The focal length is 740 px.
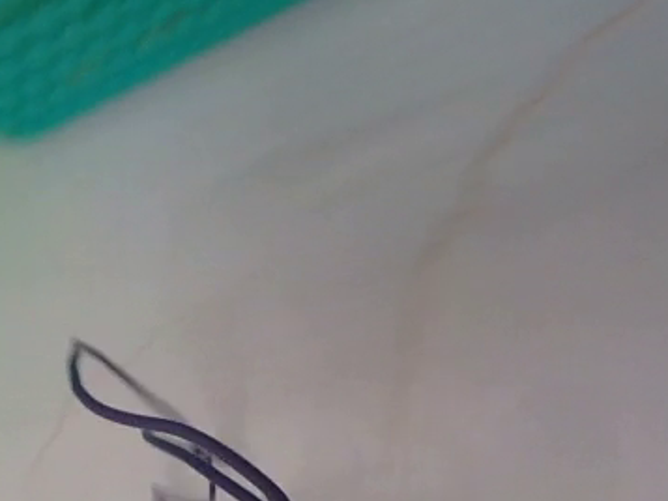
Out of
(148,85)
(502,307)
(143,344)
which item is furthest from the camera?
(148,85)

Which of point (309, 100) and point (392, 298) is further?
point (309, 100)

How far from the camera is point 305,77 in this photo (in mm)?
230

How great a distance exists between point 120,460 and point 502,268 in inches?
4.99

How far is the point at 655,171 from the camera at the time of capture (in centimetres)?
19.6

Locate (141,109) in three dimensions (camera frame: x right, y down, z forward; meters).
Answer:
(-0.063, -0.046, 0.244)

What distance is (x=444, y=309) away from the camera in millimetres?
202

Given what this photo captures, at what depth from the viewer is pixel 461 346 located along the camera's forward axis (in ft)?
0.651

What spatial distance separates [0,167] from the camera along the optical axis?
0.839ft

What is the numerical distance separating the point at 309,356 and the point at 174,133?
86 mm

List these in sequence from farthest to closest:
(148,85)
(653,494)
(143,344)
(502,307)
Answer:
(148,85), (143,344), (502,307), (653,494)

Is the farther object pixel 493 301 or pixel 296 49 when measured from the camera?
pixel 296 49

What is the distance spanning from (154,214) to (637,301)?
0.143 metres

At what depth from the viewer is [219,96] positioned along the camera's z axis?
237mm

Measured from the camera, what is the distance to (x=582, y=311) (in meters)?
0.192

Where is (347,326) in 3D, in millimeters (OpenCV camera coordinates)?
(4, 22, 209)

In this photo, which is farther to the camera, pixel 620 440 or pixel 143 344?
pixel 143 344

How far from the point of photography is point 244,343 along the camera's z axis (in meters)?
0.216

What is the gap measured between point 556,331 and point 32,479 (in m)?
0.166

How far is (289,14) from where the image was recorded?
9.31 inches

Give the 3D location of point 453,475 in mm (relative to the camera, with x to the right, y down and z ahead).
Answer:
(32, 60, 191)

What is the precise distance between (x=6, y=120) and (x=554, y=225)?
6.40 inches

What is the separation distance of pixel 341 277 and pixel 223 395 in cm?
4.9
